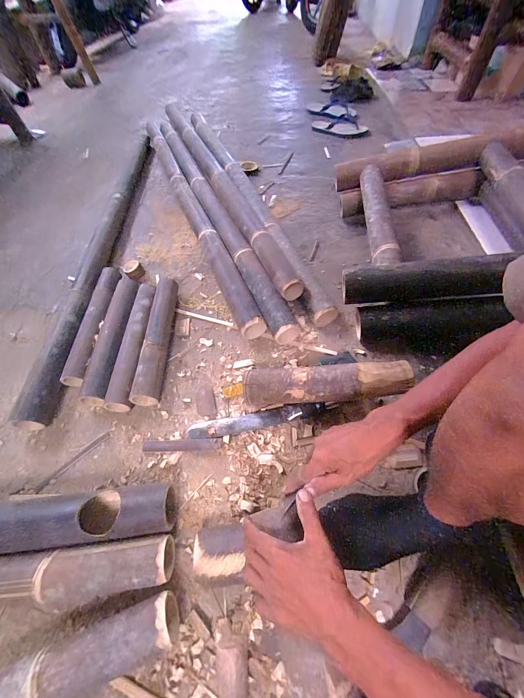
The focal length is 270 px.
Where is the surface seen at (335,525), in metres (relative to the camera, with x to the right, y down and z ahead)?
(0.115, 0.278, 0.429)

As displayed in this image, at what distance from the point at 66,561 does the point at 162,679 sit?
0.711 ft

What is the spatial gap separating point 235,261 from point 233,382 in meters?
0.362

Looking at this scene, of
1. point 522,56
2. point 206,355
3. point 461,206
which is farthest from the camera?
point 522,56

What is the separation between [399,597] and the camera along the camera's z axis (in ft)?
1.367

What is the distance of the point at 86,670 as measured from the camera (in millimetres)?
346

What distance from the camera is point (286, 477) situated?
528 millimetres

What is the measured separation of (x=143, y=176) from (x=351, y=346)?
45.83 inches

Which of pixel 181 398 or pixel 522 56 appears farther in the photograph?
pixel 522 56

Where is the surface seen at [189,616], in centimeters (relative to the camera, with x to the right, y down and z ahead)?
(-11.2, 41.4, 42.1)

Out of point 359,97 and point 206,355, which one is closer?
point 206,355

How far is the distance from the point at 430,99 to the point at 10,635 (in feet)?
8.233

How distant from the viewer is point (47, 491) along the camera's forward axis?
1.719ft

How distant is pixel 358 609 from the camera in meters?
0.287

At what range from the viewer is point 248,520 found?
0.405m

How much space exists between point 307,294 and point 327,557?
1.762ft

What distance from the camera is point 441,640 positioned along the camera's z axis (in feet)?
1.313

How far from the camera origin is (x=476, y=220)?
2.674 feet

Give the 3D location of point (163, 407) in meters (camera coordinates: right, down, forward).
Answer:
(-0.223, 0.132, 0.616)

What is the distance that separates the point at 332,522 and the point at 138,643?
30.9 cm

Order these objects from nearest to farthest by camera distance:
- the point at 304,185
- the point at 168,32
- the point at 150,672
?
1. the point at 150,672
2. the point at 304,185
3. the point at 168,32

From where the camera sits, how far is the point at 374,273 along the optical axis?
60.9 centimetres

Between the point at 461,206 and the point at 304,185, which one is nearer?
the point at 461,206
